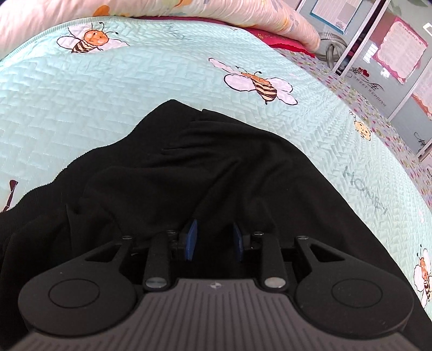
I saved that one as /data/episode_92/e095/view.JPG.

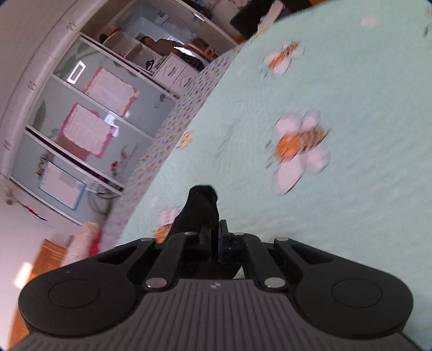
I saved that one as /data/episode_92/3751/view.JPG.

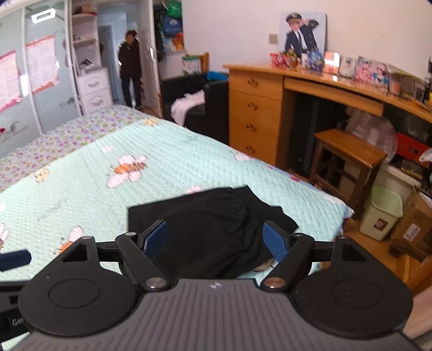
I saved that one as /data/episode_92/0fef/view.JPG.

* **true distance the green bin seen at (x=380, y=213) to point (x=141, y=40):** 346 centimetres
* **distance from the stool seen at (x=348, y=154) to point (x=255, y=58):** 122 centimetres
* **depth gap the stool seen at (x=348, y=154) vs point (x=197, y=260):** 44 centimetres
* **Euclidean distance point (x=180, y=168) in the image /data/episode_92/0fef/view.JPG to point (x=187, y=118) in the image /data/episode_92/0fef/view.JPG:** 107 centimetres
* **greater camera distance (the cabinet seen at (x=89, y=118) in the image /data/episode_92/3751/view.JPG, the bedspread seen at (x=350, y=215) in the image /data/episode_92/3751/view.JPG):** The cabinet
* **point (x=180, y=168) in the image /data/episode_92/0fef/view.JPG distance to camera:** 57 centimetres
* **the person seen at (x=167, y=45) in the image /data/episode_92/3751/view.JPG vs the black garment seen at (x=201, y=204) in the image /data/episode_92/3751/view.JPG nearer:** The black garment
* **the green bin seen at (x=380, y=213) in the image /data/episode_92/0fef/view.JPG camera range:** 82 centimetres
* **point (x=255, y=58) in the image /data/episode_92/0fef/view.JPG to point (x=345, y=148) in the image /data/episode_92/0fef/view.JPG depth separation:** 71 centimetres
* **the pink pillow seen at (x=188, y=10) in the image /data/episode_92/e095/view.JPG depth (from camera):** 38 centimetres
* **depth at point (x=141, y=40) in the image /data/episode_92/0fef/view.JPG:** 240 centimetres
